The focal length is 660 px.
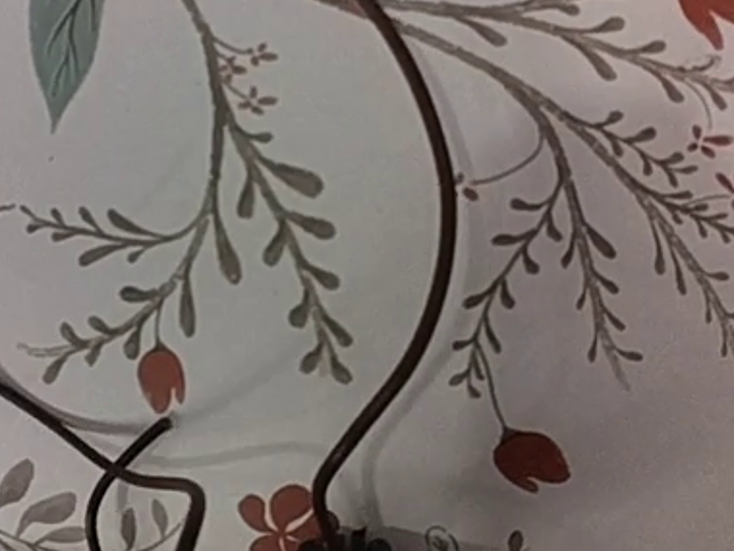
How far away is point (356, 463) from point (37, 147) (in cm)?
7.0

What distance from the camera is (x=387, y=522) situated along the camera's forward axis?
0.322 ft

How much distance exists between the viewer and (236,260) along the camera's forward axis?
93 mm

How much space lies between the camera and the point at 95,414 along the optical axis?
100mm

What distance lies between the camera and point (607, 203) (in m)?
0.088

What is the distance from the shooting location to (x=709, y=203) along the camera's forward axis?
0.087m

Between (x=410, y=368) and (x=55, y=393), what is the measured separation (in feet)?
0.191

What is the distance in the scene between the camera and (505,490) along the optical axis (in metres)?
0.096

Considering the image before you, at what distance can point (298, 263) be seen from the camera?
0.304ft

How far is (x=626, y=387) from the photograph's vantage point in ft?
0.301

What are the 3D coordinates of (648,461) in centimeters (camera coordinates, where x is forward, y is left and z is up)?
(9.3, -4.3, -2.9)

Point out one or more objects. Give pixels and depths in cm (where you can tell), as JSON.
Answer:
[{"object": "thin black flexible wire", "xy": [447, 174]}, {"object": "white floral-patterned table", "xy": [682, 271], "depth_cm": 8.8}]

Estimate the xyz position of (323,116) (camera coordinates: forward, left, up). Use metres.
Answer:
(0.089, 0.006, 0.022)

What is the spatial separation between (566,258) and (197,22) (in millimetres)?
63

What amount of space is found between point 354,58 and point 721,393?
7.4 centimetres

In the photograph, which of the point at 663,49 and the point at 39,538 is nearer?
the point at 663,49
